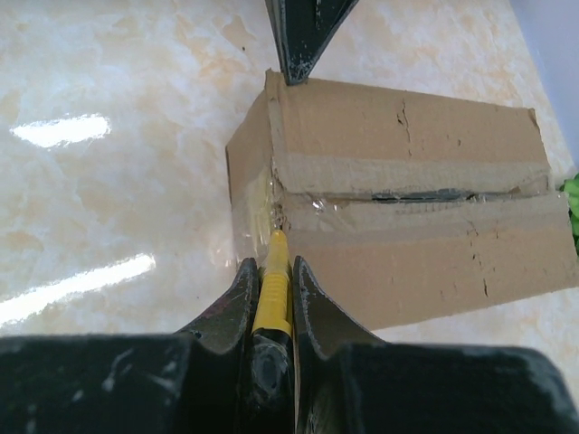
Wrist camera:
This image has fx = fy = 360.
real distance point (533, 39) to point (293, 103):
52.2 cm.
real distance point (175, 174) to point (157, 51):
11.3 cm.
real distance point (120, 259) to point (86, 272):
2.4 cm.
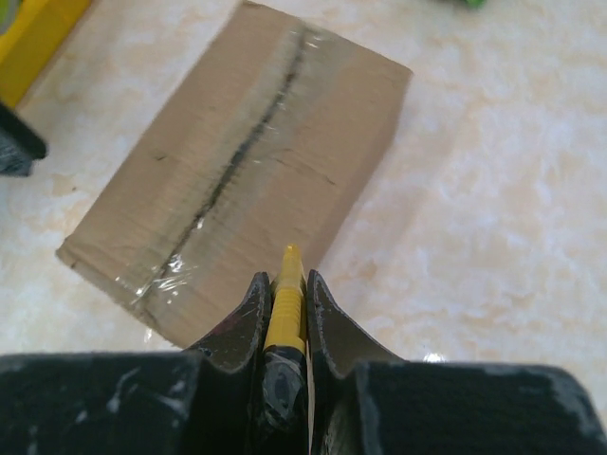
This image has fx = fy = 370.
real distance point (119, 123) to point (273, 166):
25.2 cm.
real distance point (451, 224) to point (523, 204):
7.2 cm.
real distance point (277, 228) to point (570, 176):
30.1 cm.
